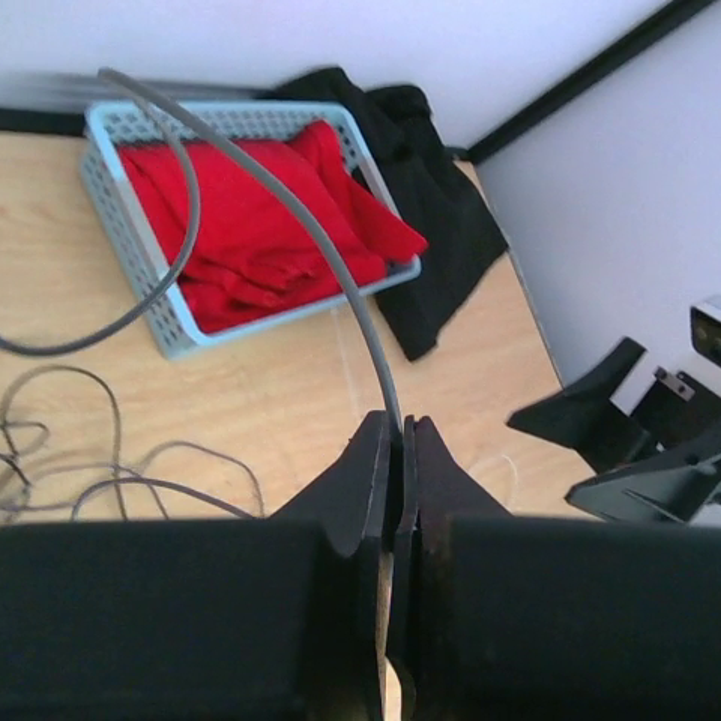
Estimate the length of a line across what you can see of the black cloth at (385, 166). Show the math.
Real span ≈ 33.4 cm
Edges: (333, 68), (459, 305)
Span in pixels = √((459 − 333)² + (305 − 68)²) = 268 px
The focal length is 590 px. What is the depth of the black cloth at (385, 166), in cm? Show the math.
Distance = focal length × real span ÷ span in pixels = 590 × 33.4 ÷ 268 = 73.5 cm
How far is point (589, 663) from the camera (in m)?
0.03
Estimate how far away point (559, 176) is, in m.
0.94
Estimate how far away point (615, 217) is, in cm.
89.0
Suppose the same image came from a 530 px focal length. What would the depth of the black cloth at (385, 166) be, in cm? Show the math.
Distance = focal length × real span ÷ span in pixels = 530 × 33.4 ÷ 268 = 66.1 cm
